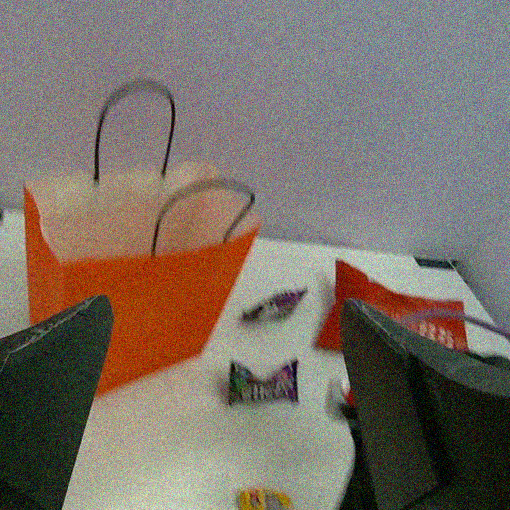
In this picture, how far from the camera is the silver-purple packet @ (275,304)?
69 cm

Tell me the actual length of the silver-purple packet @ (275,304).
12 cm

